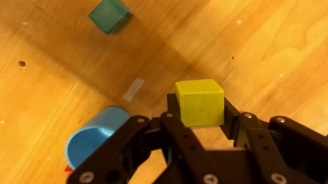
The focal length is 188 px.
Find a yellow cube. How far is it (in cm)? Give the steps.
Pixel: (201, 109)
Opposite edges: (179, 104), (223, 101)
Span in the image = sqrt((223 - 179)^2 + (104 - 101)^2) = 44 px
True span ≈ 3.4 cm
Depth = focal length * true span / span in the image = 188 * 3.4 / 44 = 14.5 cm
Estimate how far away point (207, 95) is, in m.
0.144
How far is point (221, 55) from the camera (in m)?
0.256
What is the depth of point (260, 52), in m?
0.257
